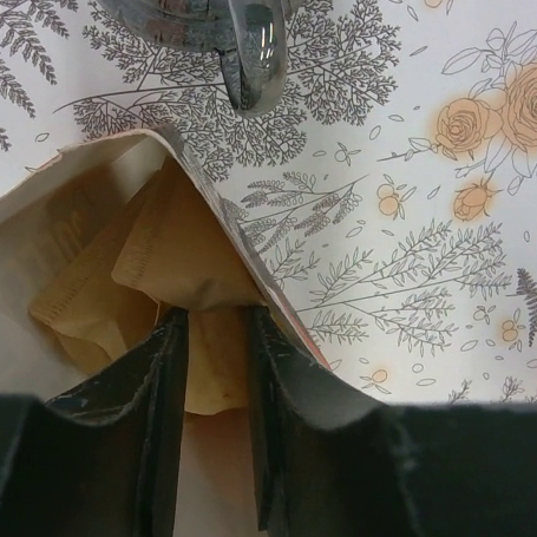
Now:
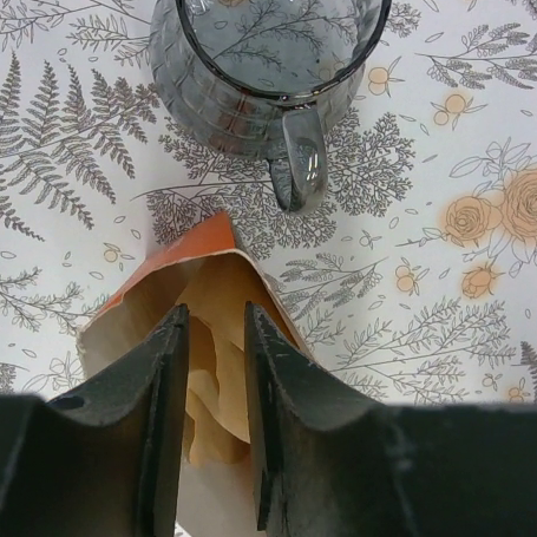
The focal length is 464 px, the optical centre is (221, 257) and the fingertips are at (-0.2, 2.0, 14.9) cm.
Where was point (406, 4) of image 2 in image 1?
out of view
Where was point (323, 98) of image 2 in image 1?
out of view
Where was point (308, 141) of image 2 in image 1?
[261, 8]
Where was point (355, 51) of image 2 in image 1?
out of view
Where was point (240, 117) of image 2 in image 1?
out of view
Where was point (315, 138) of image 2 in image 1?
[271, 5]
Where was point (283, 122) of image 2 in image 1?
out of view
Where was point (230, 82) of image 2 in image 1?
out of view
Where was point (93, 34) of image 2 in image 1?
out of view
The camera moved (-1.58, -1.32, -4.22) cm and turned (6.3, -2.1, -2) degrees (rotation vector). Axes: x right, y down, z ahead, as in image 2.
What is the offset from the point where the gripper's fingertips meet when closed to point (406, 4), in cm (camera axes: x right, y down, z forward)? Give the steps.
Same point in image 1: out of view, so can't triangulate
Estimated depth ≈ 25.2 cm
Right of the camera ≈ 10.2 cm
Down from the camera ≈ -13.9 cm
From the fingertips = (right, down, depth) - fingertips = (10.2, -13.9, 25.2) - (-0.2, 2.0, 14.9) = (10.4, -15.9, 10.3) cm
Between the fingers? no
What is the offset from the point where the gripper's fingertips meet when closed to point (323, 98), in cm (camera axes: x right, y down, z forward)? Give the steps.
Same point in image 1: out of view, so can't triangulate
Estimated depth ≈ 18.1 cm
Right of the camera = (x - centre x) · depth / focal length = (323 - 221) · 18.1 / 464 = 4.0 cm
Down from the camera = (y - centre y) · depth / focal length = (98 - 257) · 18.1 / 464 = -6.2 cm
From the fingertips = (right, down, depth) - fingertips = (4.0, -6.2, 18.1) - (-0.2, 2.0, 14.9) = (4.2, -8.2, 3.2) cm
Between the fingers? no
